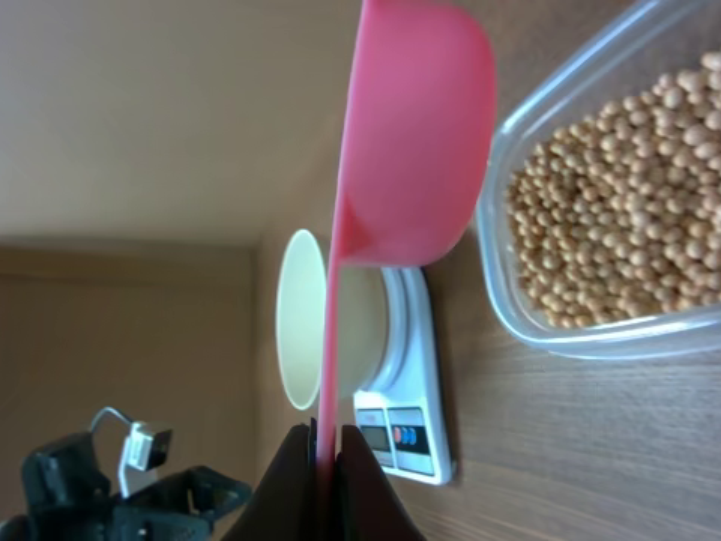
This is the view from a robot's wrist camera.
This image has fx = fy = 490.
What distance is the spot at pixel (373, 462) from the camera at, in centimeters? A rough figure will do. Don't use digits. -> Eight centimetres
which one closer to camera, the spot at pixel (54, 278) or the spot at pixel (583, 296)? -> The spot at pixel (583, 296)
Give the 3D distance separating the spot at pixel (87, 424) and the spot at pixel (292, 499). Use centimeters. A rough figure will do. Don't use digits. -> One hundred twenty-one centimetres
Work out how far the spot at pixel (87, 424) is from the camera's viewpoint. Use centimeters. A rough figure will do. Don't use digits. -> One hundred five centimetres
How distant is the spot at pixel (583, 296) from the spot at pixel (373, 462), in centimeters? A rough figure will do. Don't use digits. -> Seventeen centimetres
